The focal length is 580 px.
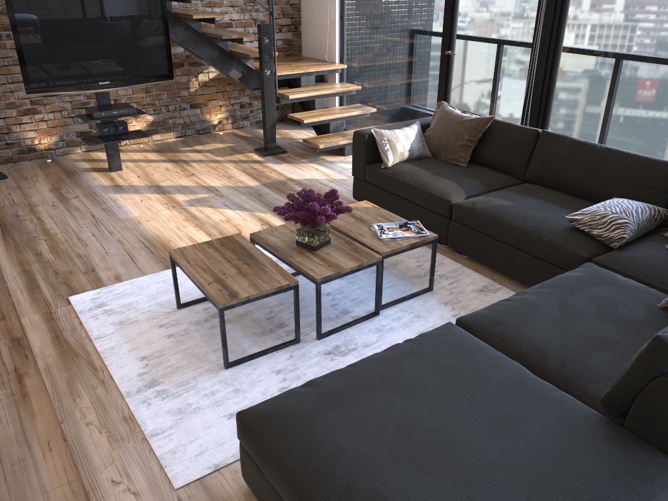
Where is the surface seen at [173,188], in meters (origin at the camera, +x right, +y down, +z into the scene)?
(-1.35, -0.59, 4.87)

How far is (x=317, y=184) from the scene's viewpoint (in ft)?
16.3

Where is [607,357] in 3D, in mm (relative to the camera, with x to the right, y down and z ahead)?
(1014, 364, 2142)

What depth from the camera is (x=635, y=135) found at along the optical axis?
390cm

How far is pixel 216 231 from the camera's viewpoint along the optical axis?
408 cm

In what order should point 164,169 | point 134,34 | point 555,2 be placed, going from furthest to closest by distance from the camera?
point 164,169 → point 134,34 → point 555,2

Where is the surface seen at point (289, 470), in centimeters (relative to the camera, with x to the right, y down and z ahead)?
(-13, 62, 170)

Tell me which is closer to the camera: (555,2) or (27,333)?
(27,333)

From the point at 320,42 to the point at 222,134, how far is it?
4.92 feet

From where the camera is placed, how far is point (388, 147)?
4.20m

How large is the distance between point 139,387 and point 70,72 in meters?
3.20

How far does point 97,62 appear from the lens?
4.73 m

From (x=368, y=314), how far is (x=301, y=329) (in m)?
0.38

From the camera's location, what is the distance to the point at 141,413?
2.40m

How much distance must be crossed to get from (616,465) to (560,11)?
3448 millimetres

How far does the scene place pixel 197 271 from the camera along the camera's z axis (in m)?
2.78

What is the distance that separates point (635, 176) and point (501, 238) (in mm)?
852

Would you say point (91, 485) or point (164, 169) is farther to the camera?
point (164, 169)

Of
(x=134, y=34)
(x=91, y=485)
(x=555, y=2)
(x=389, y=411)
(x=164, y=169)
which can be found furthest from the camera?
(x=164, y=169)

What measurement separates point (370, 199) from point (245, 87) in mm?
2526

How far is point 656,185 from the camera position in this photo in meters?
3.28

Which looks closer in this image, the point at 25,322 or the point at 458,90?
the point at 25,322

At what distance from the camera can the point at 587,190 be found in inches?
141
